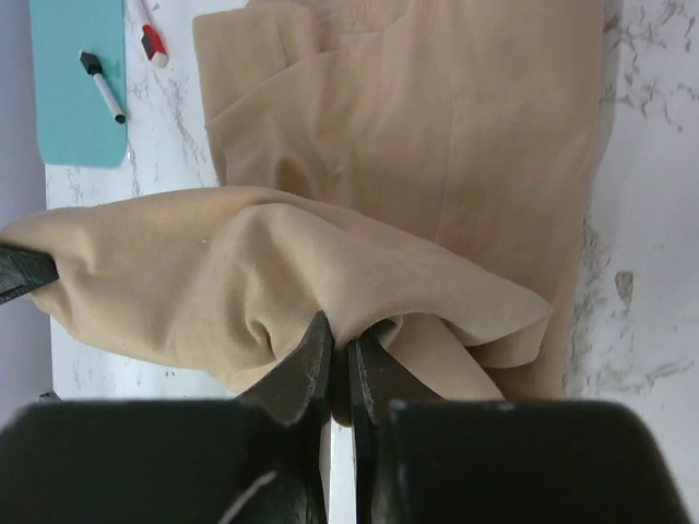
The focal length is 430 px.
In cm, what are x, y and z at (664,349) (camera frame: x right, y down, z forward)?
(13.6, 3.7, 18.1)

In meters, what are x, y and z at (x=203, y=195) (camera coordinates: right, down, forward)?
(-0.062, -0.029, 0.184)

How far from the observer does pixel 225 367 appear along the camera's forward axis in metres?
0.167

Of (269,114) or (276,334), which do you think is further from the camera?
(269,114)

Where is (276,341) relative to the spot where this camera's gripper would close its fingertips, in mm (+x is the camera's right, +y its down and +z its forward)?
(-23, 7, 3)

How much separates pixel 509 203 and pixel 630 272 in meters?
0.060

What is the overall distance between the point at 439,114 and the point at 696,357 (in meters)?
0.158

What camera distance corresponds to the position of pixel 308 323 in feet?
0.477

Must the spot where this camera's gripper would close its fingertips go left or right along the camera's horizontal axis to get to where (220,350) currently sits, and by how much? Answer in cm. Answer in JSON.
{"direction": "left", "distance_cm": 4.7}

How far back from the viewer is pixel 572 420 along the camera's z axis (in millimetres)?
33

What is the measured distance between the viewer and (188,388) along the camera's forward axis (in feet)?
1.382

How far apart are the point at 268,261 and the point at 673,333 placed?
0.171 metres

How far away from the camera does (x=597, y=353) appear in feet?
0.646

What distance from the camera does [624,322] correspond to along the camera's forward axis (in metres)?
0.189

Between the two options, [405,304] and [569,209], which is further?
[569,209]

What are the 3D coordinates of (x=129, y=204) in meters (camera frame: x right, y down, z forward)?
(-0.098, -0.026, 0.192)

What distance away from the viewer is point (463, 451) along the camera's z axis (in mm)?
35

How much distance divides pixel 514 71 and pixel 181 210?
0.541 ft

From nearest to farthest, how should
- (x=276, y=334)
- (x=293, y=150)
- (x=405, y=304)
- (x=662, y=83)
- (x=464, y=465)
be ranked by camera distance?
(x=464, y=465) → (x=405, y=304) → (x=276, y=334) → (x=662, y=83) → (x=293, y=150)

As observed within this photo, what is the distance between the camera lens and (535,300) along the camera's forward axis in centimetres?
17.2

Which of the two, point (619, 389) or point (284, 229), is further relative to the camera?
point (619, 389)

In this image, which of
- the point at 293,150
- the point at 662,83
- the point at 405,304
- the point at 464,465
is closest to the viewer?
the point at 464,465

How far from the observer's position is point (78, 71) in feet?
1.620

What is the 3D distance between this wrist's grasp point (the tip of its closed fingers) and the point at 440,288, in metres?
0.036

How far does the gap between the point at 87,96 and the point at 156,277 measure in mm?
420

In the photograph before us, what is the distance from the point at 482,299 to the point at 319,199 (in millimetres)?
135

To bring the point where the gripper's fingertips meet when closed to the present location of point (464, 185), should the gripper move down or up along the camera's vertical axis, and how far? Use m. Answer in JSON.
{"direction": "up", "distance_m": 0.060}
